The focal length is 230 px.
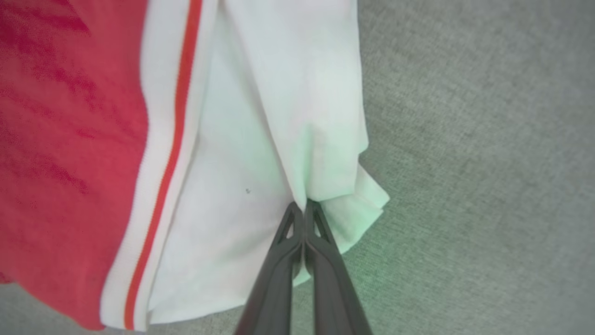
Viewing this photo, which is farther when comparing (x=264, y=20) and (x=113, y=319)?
(x=113, y=319)

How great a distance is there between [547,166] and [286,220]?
112 mm

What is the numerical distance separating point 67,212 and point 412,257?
5.51 inches

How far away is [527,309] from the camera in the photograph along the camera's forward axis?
0.344 ft

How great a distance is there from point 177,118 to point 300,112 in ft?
0.143

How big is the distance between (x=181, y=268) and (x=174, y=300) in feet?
0.056

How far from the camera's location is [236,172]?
0.289 ft

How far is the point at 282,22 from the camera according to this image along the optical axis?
0.075m

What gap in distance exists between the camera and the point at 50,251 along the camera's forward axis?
0.294ft

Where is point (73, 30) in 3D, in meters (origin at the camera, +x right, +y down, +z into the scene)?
(-0.076, -0.046, 0.075)

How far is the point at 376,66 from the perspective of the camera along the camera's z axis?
85 millimetres

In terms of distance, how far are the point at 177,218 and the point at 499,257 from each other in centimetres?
13.7

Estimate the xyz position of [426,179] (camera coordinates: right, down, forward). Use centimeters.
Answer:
(5.2, 0.5, 9.2)

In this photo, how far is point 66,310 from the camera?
0.315 feet

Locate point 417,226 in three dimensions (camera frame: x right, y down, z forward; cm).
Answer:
(4.9, 2.5, 9.5)

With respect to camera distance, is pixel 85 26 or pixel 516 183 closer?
pixel 85 26

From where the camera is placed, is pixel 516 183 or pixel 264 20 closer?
pixel 264 20

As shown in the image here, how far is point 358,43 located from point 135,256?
0.384ft

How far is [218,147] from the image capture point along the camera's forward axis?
3.36 inches

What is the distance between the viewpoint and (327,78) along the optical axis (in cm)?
7.8

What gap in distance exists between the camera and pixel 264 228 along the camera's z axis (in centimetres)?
9.3
